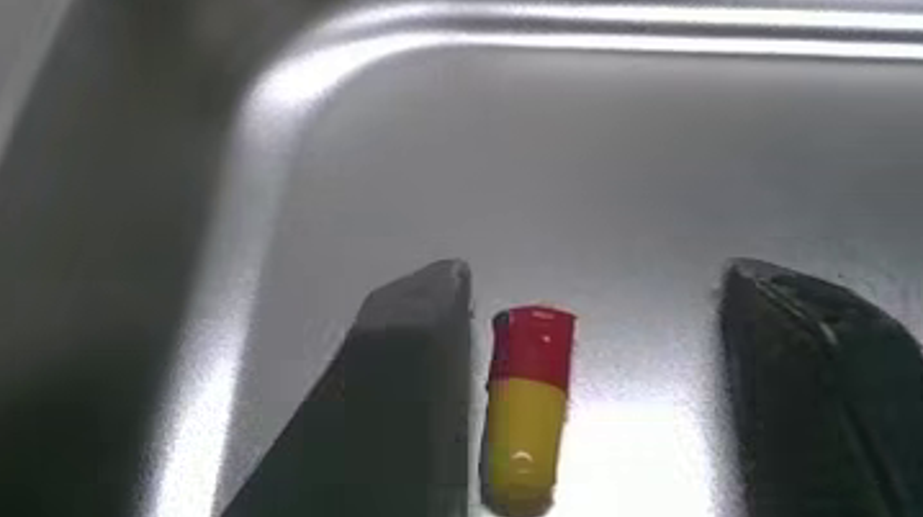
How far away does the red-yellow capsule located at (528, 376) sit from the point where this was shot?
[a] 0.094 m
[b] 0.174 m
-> [a]
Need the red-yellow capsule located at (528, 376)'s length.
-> 0.019 m
